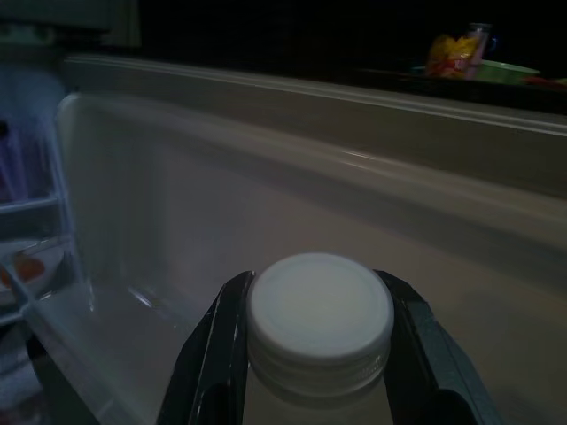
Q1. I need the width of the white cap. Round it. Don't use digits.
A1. Three centimetres.

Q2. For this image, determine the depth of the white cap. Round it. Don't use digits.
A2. Eight centimetres.

